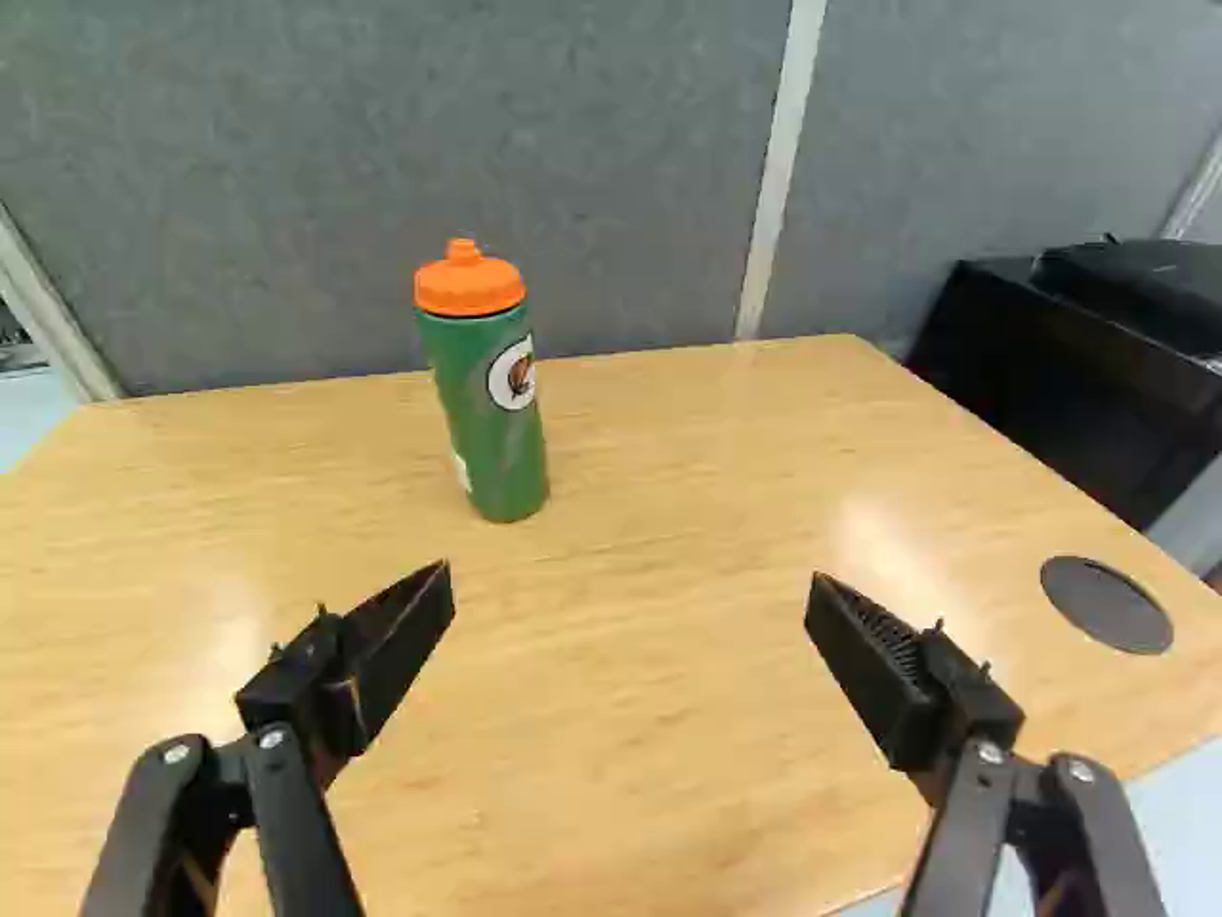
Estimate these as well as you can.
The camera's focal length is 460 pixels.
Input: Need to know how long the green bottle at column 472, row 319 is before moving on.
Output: 21.5 cm end to end.
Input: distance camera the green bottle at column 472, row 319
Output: Around 28.3 cm.
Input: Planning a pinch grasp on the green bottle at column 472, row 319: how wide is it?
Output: About 6.7 cm across.
